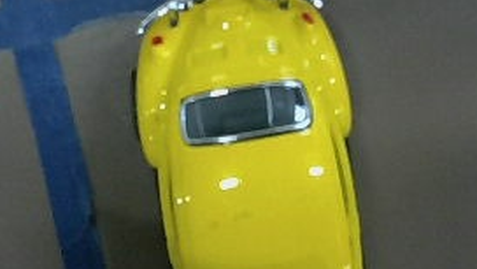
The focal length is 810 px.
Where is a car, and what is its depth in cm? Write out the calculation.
Position in the image: (239, 78)
Endpoints: (164, 227), (355, 199)
Size in pixels = √((355 − 164)² + (227 − 199)²) = 193 px
Physical size ≈ 4.1 cm
Depth = focal length × physical size ÷ size in pixels = 810 × 4.1 ÷ 193 = 17.2 cm
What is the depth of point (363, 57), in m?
0.196
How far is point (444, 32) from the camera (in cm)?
19.5
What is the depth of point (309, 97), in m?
0.169
